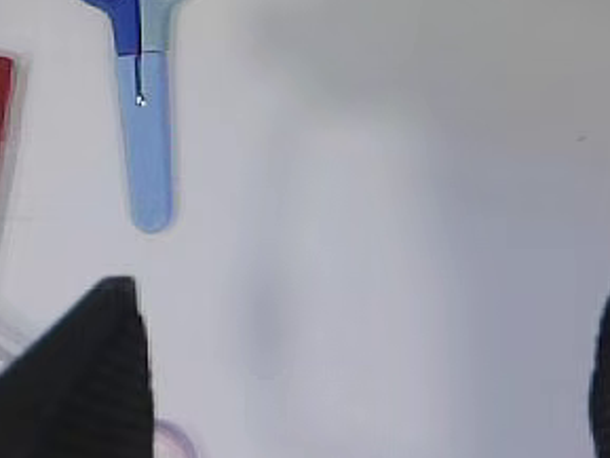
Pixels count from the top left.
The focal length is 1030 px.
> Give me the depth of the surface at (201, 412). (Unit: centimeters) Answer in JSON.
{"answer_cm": 39.5}
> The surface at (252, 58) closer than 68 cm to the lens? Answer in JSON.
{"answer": true}
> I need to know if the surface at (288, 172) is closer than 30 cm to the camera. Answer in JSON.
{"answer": false}
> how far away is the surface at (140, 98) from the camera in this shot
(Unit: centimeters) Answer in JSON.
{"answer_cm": 40.1}
